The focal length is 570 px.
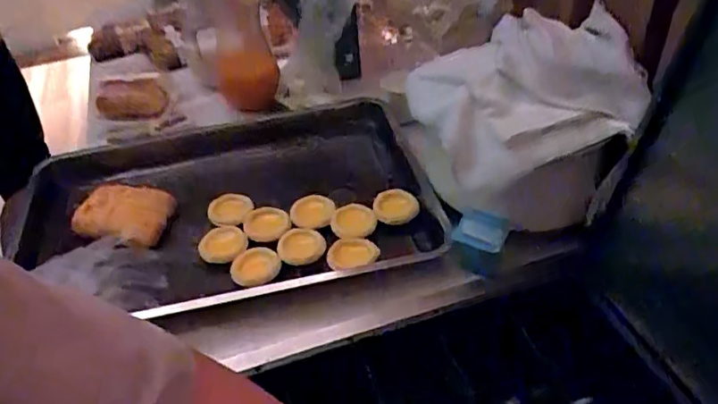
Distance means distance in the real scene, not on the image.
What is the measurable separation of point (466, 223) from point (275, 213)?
0.289 meters

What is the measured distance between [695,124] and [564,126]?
0.146m

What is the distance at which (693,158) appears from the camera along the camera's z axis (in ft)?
2.119

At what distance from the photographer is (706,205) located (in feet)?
2.187

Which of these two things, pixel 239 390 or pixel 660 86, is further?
pixel 660 86

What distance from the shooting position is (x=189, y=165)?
1.078 m

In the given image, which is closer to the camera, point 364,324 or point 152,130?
point 364,324

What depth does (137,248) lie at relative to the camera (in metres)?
0.851

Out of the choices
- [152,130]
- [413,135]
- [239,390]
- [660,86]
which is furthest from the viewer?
[152,130]

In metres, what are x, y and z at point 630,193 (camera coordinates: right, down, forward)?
(0.333, -0.010, 0.697)

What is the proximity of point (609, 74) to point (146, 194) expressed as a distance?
2.292 feet

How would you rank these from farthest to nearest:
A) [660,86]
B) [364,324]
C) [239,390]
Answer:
[364,324] > [660,86] > [239,390]

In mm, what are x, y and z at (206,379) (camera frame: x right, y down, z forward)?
(-98, 114, 366)

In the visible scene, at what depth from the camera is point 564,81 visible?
781 millimetres

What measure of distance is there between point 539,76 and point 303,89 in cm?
55.4

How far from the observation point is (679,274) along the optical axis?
0.701 meters

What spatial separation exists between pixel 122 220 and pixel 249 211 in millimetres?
191

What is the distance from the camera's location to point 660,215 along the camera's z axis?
0.690 metres

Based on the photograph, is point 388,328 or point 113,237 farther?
point 113,237

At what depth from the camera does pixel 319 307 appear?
0.718 meters

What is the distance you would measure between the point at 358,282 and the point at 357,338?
0.079m

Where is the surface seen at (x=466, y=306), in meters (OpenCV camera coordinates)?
(0.135, 0.131, 0.714)

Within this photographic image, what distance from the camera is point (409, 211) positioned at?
89.1cm
